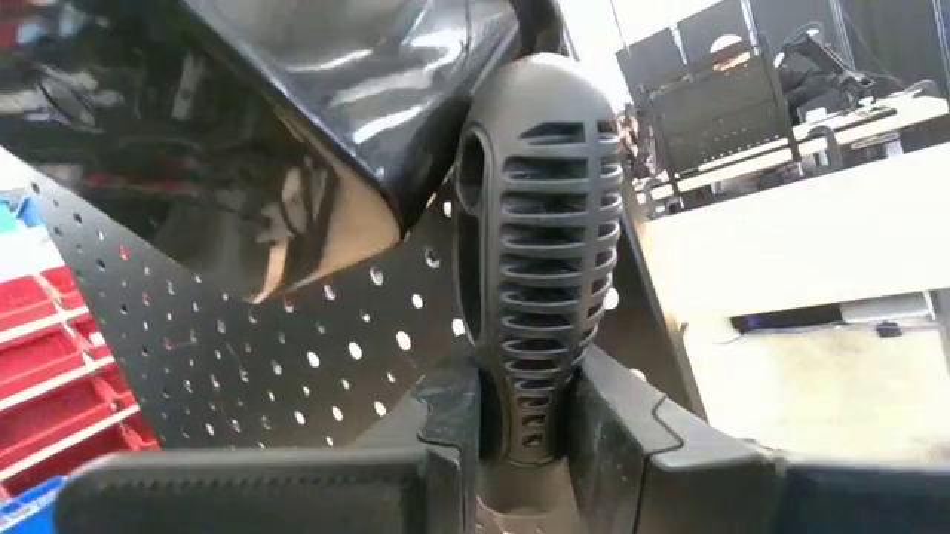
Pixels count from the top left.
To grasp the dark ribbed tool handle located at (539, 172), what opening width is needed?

2.7 cm

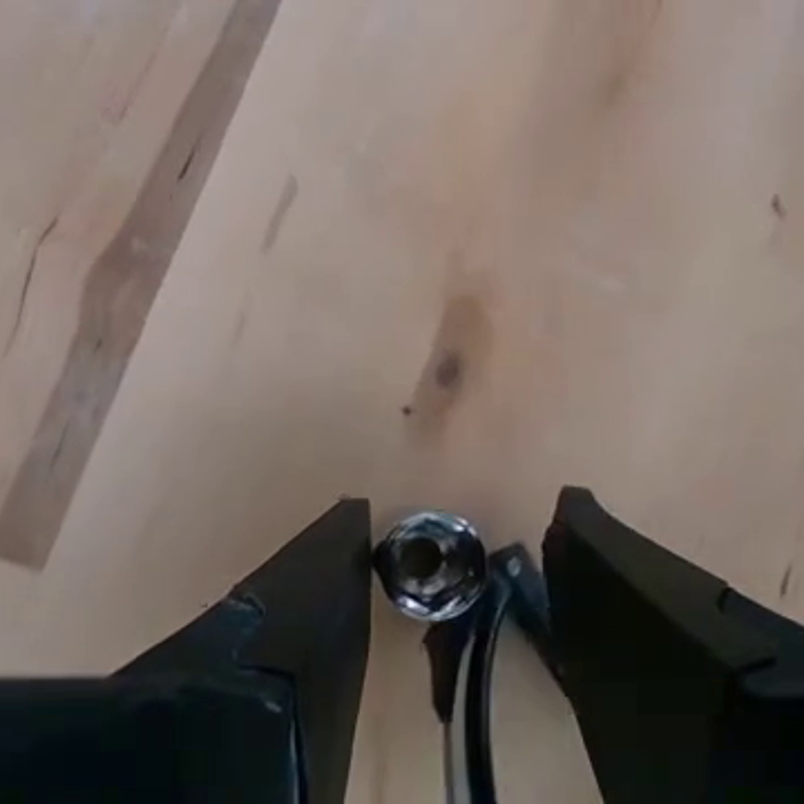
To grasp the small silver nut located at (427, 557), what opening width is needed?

1.7 cm

